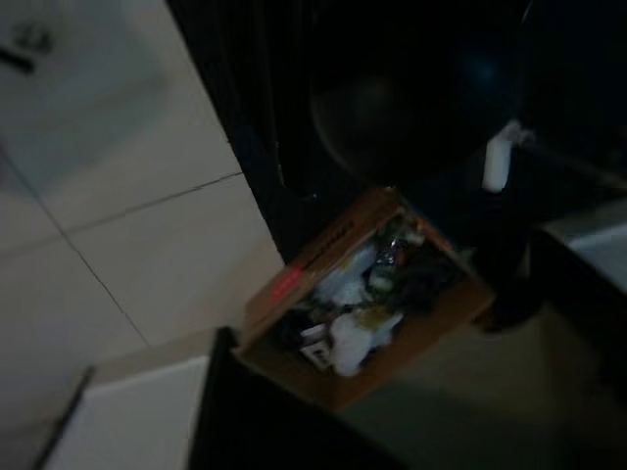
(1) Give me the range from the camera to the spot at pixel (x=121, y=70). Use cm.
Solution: Along the camera's viewing axis, the spot at pixel (x=121, y=70) is 58.0 cm out.
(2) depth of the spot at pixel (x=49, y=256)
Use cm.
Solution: Relative to the camera, the spot at pixel (x=49, y=256) sits at a depth of 71.3 cm.
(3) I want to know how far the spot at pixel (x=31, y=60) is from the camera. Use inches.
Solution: Seen from the camera, the spot at pixel (x=31, y=60) lies at a depth of 22.3 in.
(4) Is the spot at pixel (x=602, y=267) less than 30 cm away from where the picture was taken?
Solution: No
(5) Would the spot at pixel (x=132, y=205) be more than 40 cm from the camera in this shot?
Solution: Yes
